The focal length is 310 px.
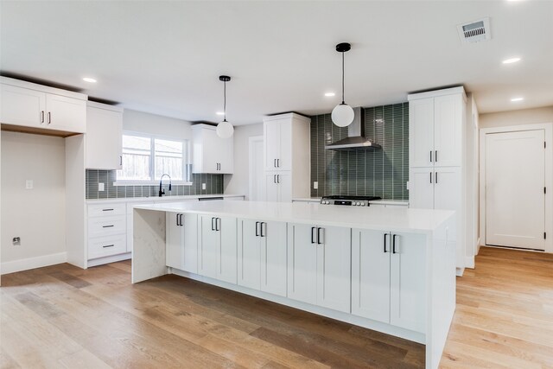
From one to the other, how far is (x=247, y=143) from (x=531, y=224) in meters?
5.25

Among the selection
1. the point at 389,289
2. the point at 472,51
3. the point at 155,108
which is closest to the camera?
the point at 389,289

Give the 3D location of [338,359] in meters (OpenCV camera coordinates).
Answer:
(0.40, 1.14, 2.00)

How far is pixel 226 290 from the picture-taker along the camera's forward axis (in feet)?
10.7

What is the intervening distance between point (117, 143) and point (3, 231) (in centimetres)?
173

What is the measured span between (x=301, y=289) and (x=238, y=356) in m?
0.82

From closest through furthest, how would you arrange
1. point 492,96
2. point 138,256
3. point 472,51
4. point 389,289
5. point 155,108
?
point 389,289
point 472,51
point 138,256
point 492,96
point 155,108

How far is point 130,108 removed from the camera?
4988mm

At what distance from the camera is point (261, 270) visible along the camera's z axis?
2906 millimetres

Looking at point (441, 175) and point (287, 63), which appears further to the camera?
point (441, 175)

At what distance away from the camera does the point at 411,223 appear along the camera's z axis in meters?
1.91

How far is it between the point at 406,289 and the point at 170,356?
5.48ft

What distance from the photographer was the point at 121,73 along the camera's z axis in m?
3.35

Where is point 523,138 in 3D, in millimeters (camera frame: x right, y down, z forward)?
(4064, -754, 5047)

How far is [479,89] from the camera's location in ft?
12.8

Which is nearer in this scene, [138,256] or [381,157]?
[138,256]

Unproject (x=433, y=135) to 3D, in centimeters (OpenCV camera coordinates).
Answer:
(202, -63, 394)

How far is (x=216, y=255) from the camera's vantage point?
128 inches

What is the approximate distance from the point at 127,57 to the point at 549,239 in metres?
6.50

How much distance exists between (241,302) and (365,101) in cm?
333

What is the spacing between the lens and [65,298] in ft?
9.87

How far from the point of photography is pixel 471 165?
424 centimetres

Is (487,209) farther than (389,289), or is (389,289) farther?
(487,209)
